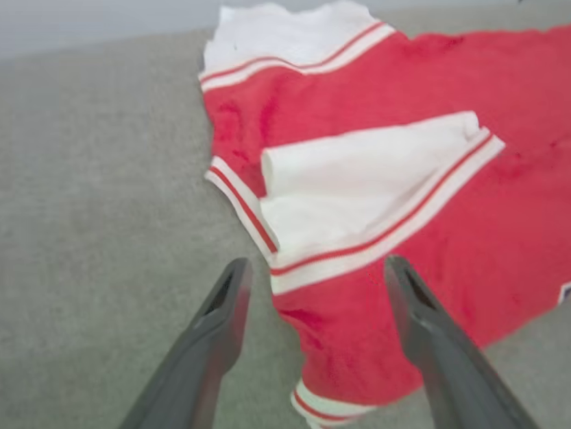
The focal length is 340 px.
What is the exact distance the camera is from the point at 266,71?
277mm

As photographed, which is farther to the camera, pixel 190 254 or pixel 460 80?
pixel 460 80

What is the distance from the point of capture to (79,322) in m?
0.186

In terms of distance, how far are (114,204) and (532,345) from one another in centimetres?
27.5

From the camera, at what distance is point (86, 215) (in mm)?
218

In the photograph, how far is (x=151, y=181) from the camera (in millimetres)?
232

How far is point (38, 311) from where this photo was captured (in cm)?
18.9

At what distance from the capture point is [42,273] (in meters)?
0.199

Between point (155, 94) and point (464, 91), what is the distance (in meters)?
0.268

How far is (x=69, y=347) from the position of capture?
0.592 feet

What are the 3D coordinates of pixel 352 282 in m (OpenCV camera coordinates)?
(0.039, 0.039, 0.193)

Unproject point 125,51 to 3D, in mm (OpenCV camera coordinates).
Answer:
(-138, -141, 303)

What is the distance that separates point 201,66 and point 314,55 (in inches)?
3.86

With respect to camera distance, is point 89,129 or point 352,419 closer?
point 352,419

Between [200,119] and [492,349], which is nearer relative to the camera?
[492,349]

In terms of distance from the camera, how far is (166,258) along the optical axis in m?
0.205

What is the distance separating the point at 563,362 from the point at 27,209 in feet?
1.134

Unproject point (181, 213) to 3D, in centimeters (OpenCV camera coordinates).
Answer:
(-6.5, -0.1, 22.0)

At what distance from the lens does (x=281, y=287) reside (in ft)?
0.632

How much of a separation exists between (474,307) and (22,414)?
24.2 centimetres

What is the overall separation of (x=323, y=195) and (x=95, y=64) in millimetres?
226
